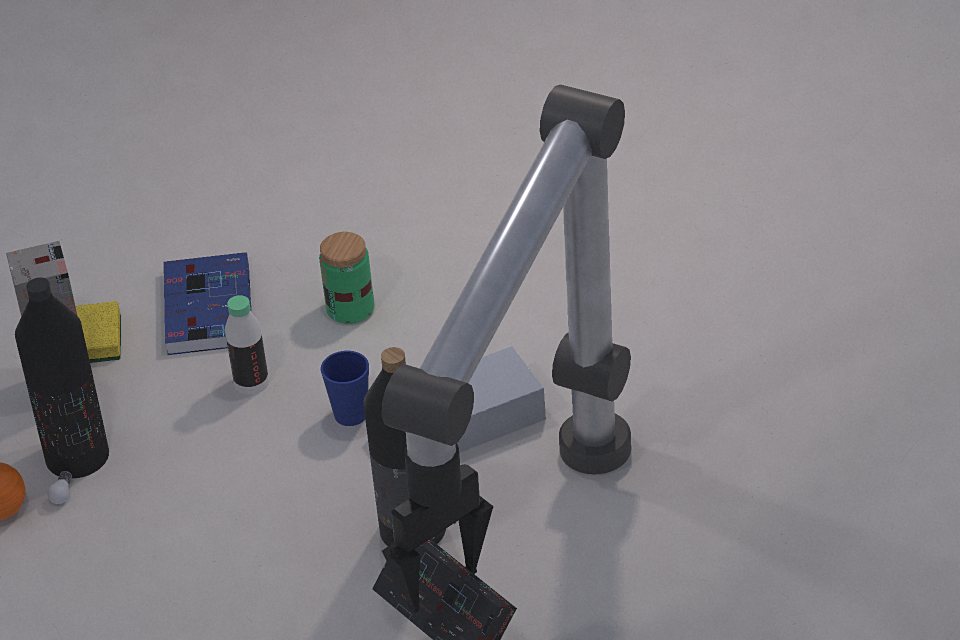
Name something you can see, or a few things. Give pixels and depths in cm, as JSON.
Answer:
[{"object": "book", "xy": [202, 300], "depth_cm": 382.1}, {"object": "box", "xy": [449, 599], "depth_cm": 318.0}]

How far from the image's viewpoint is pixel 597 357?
3.426 metres

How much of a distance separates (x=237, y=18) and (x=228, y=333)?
90.8 centimetres

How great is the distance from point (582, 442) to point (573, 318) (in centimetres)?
21.9

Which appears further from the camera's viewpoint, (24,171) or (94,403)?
(24,171)

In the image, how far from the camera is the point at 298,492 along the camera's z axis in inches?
139.86

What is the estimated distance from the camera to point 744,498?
3492 millimetres

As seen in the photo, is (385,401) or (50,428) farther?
(50,428)

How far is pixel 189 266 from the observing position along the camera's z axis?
3879mm

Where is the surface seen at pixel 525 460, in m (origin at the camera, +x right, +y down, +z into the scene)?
(0.061, 0.189, 3.570)

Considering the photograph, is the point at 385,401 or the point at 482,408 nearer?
the point at 385,401

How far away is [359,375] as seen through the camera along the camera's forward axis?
3637 mm

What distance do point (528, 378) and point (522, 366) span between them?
1.01 inches

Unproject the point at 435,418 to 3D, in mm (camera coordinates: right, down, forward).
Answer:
(-50, 110, 2957)

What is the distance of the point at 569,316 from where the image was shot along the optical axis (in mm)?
3401

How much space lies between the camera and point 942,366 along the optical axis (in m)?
3.656

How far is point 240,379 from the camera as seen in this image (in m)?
3.685

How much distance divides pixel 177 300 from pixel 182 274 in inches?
2.25
